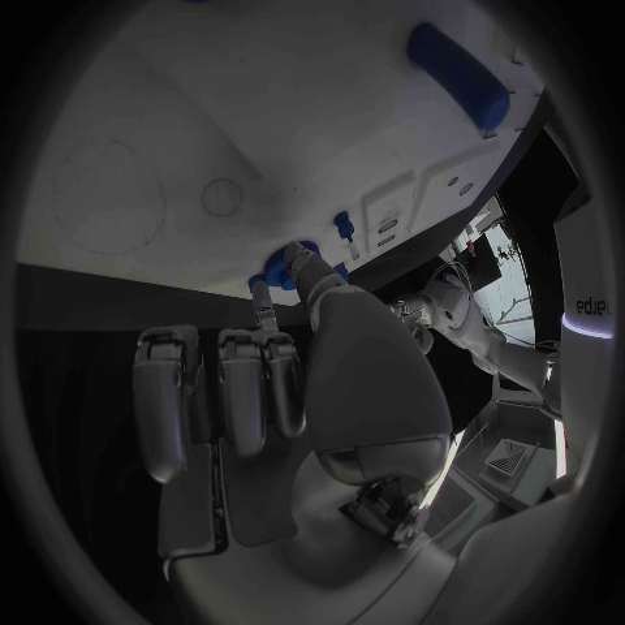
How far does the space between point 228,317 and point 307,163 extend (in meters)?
0.232

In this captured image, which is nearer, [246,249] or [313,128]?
[313,128]

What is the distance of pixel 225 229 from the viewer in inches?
4.19

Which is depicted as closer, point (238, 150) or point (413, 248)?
point (238, 150)

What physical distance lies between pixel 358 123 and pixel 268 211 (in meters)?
0.072

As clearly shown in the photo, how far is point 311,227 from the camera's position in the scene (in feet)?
0.482

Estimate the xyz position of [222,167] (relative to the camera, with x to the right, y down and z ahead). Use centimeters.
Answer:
(-4.2, -5.7, 6.8)

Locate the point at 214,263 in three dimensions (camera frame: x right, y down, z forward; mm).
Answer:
(-79, -32, 131)

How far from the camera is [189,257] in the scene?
4.32 inches

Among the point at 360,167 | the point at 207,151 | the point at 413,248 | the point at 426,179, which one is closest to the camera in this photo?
the point at 207,151

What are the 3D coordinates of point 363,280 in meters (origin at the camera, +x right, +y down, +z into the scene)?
(0.141, -0.063, 0.428)

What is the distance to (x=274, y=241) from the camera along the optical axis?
0.471 feet

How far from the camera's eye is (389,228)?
18.7 centimetres

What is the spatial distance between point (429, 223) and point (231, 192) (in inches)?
11.07

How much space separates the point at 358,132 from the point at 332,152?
1.7cm

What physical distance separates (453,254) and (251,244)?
1892 mm

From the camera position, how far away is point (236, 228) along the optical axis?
0.362 feet

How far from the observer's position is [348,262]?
26.3cm

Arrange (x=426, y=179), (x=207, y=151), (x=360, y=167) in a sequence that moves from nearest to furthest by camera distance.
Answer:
(x=207, y=151) → (x=360, y=167) → (x=426, y=179)

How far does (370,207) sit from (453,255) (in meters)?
1.794

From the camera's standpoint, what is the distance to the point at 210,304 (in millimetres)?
196

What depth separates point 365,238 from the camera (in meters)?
0.204
